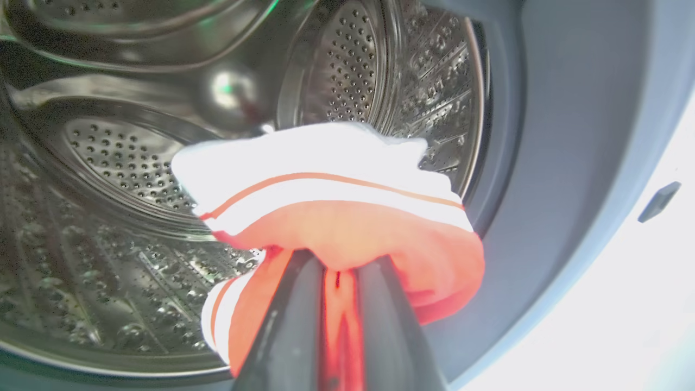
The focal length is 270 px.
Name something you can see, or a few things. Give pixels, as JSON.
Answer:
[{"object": "drum", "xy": [120, 157]}, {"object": "jersey", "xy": [336, 216]}]

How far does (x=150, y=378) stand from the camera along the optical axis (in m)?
0.174

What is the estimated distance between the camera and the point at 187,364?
0.670 feet

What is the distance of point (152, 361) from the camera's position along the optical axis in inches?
7.62

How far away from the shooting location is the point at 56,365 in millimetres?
140

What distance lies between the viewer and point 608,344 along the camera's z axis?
191mm

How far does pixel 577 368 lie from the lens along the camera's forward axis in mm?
204
